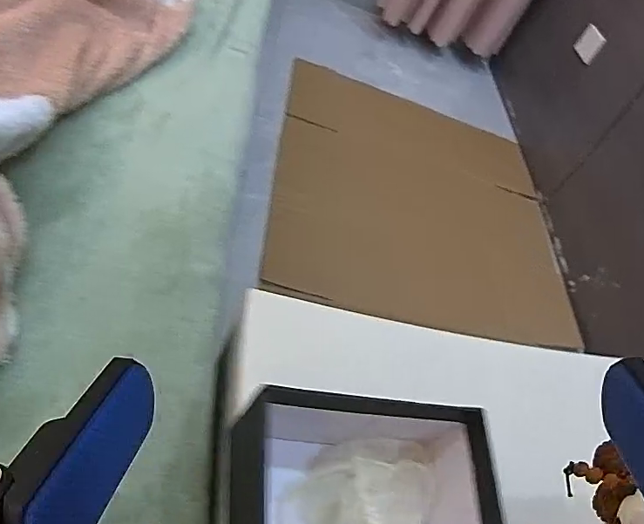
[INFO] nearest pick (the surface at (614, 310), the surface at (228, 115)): surface at (228, 115)
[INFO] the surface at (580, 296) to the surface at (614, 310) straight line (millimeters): 110
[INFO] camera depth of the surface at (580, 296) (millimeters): 1072
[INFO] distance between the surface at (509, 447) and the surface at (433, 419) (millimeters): 99
